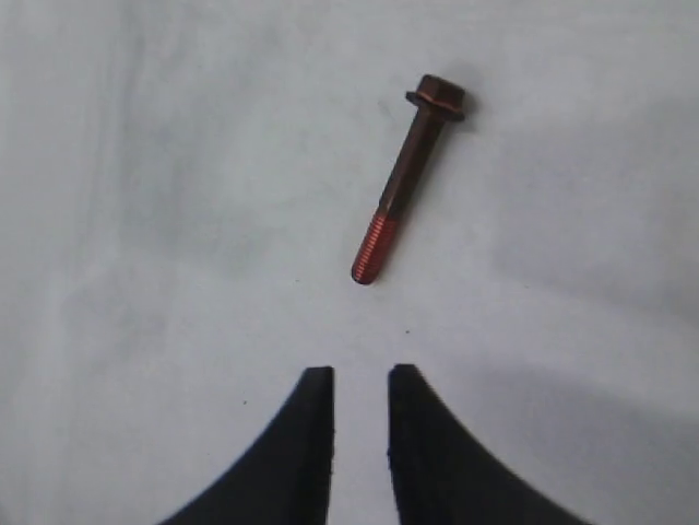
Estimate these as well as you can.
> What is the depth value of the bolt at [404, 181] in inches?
7.0
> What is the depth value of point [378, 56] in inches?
7.3
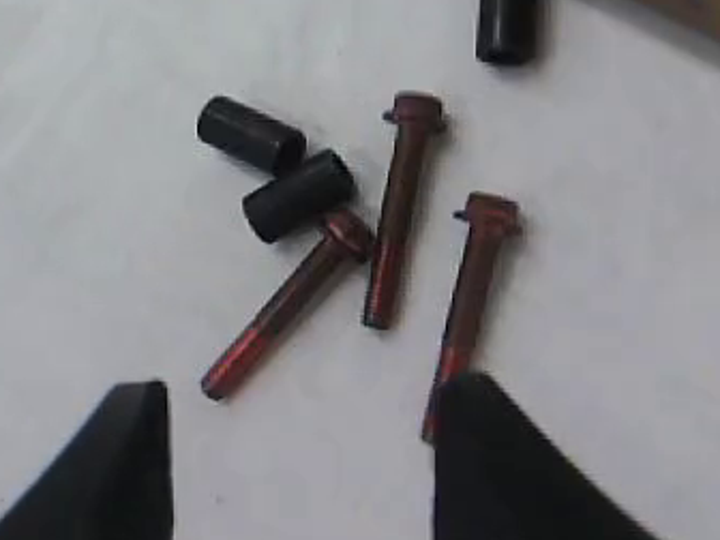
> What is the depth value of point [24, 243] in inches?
14.8
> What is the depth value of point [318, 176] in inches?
12.8
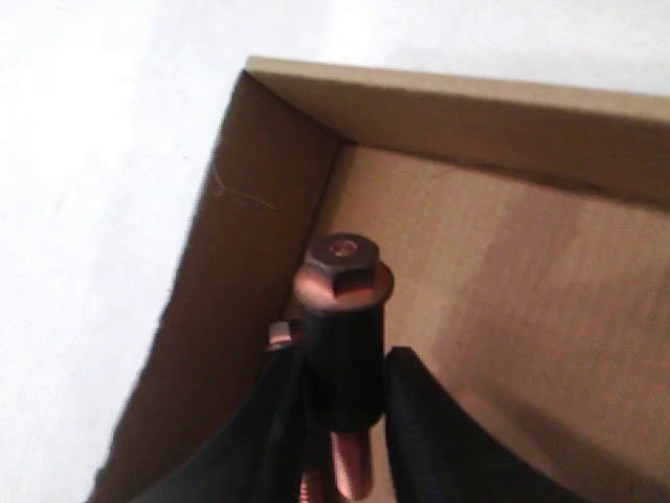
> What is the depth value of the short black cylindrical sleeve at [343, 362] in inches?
4.0
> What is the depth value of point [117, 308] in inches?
10.2
